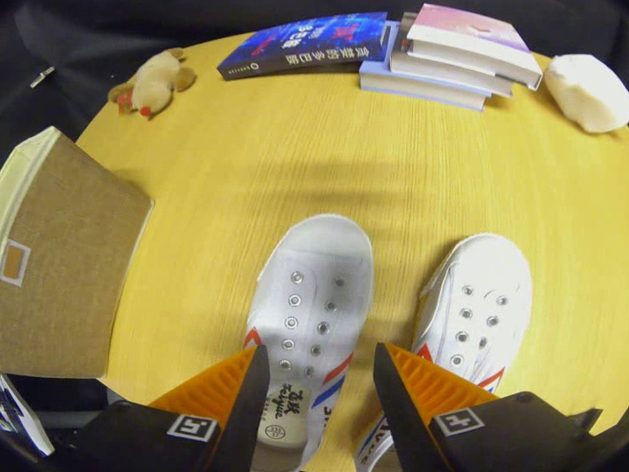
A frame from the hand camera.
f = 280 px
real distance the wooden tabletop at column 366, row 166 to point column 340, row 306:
167 mm
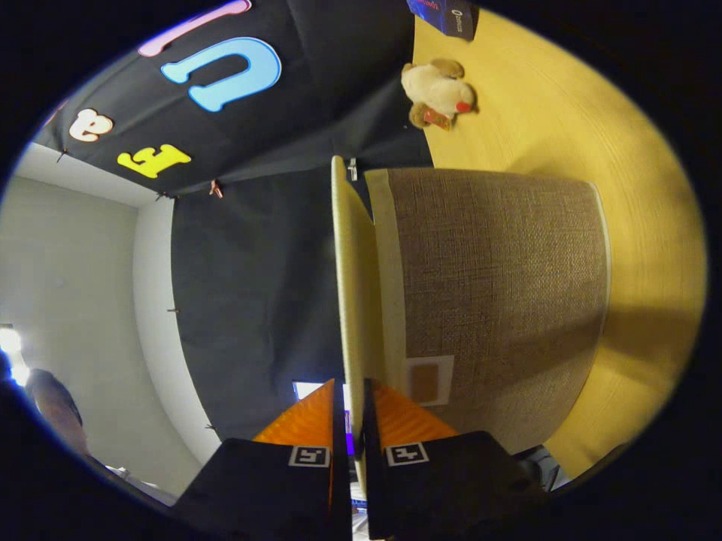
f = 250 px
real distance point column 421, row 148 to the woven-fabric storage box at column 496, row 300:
962 mm
